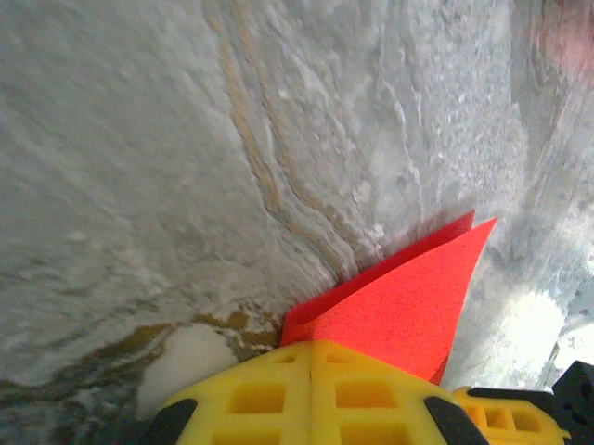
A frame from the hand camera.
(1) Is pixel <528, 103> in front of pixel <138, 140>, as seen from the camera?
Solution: no
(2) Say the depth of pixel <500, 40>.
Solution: 11.4 cm
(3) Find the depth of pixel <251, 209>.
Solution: 6.7 cm
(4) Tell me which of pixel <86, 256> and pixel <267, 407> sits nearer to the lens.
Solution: pixel <86, 256>
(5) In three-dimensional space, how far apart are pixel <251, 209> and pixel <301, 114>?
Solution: 2.0 cm
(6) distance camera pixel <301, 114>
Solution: 6.8 cm
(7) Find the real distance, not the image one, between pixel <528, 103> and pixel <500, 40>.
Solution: 4.6 cm
